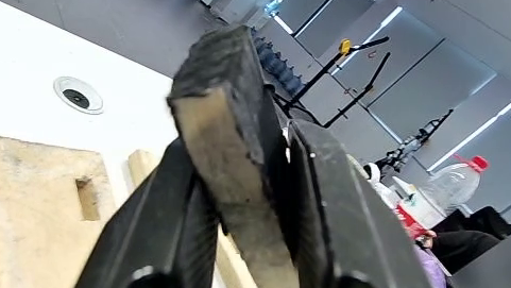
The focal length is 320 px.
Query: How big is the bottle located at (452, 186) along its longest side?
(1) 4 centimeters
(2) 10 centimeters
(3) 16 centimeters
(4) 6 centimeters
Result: 3
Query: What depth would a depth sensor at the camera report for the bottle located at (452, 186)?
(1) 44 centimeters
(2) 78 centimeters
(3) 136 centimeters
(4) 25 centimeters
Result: 2
